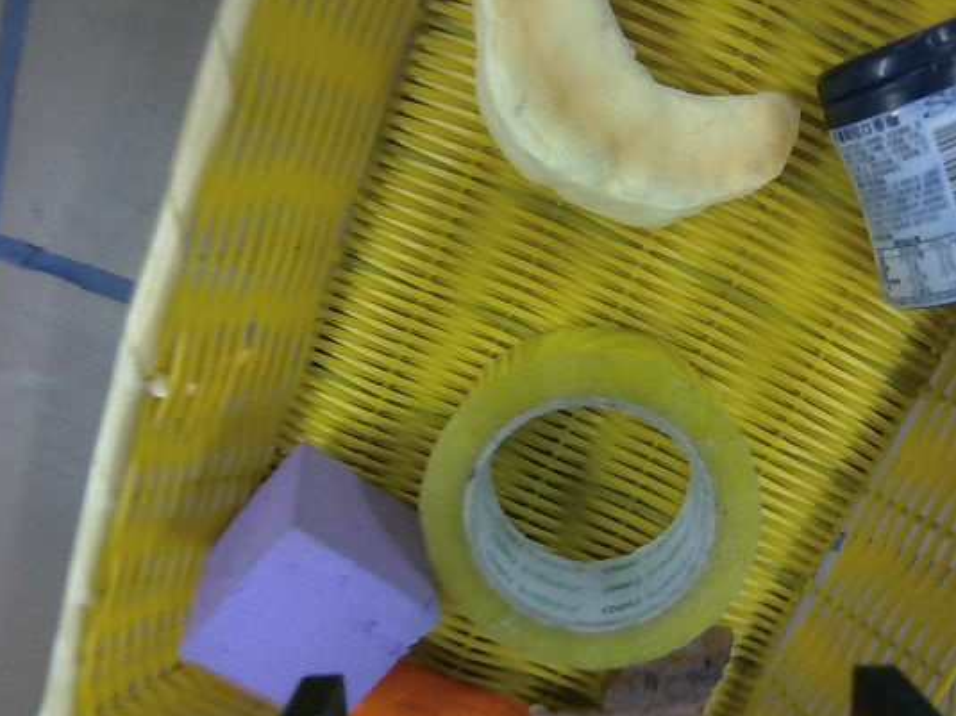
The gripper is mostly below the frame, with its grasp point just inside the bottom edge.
Tell me if the tool tip is pointed at the tape near 622,611 with no more than 0.76 inches of miss. Yes or no?
no
Forward gap along the gripper's pointing direction between gripper tips and the tape near 622,611, in inches?
5.2 inches
